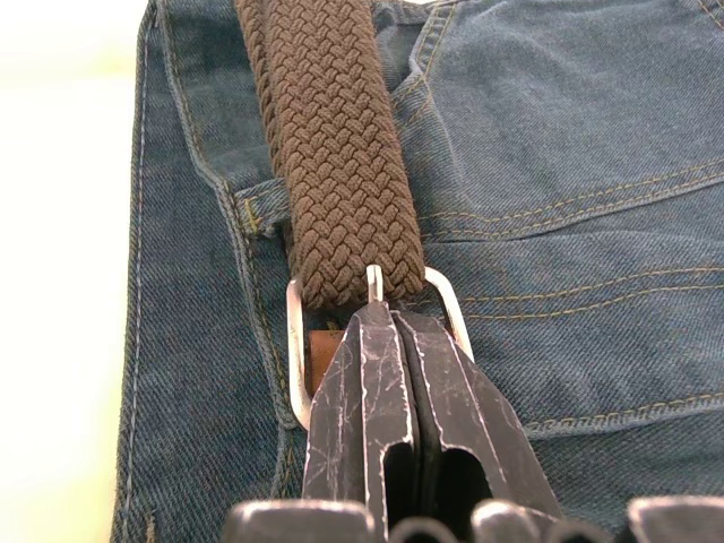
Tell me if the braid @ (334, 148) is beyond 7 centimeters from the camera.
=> yes
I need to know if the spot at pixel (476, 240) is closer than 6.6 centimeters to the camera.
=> no
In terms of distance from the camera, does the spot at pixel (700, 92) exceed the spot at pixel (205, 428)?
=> yes
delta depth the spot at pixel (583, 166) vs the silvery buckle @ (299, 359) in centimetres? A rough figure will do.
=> 6
